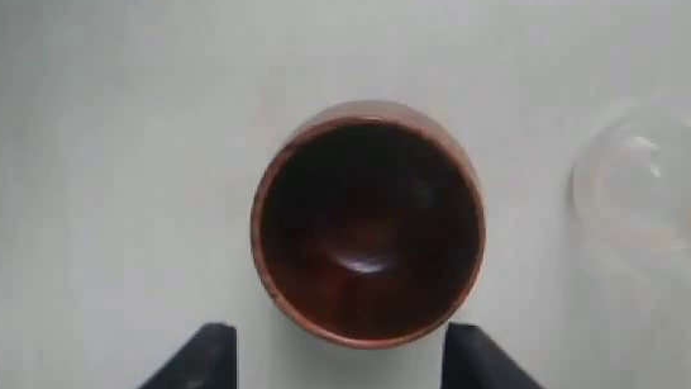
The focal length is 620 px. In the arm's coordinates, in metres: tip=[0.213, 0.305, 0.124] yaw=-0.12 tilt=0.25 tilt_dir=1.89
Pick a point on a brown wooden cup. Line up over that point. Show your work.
Brown wooden cup: pixel (367, 212)
Going straight down, the gripper lands at: (370, 244)
Error right in the picture: about -0.001 m
Error up in the picture: about 0.012 m
Picture right, in the arm's axes = (cos(yaw), sin(yaw)) = (cos(-0.12), sin(-0.12)) = (0.993, -0.120)
Picture up, in the arm's axes = (-sin(yaw), cos(yaw)) = (0.120, 0.993)
Move = error right * picture right + error up * picture up = -0.001 * (0.993, -0.120) + 0.012 * (0.120, 0.993) = (0.000, 0.012) m
Goal = tip + move = (0.213, 0.305) + (0.000, 0.012) = (0.213, 0.317) m
Distance to move = sqrt(0.000^2 + 0.012^2) = 0.012 m
Lined up already (within 0.02 m)? 0.012 < 0.02, so yes
